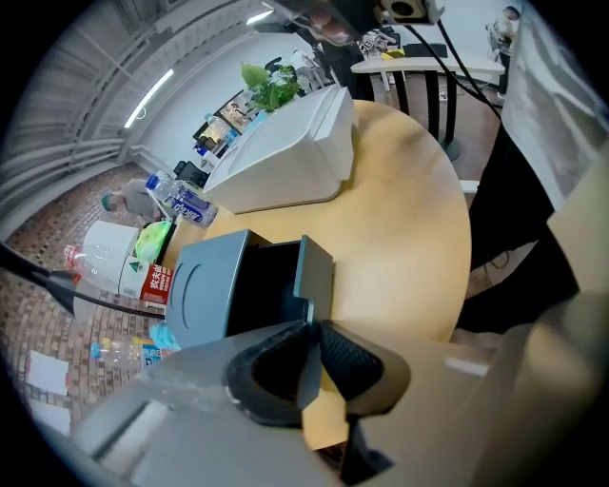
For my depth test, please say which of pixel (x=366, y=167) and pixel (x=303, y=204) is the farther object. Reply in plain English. That would be pixel (x=303, y=204).
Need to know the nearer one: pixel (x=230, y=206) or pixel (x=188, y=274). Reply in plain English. Pixel (x=188, y=274) is the nearer one.
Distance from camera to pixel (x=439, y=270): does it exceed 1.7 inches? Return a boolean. true
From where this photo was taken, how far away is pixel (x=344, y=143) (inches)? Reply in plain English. Around 5.5 inches.
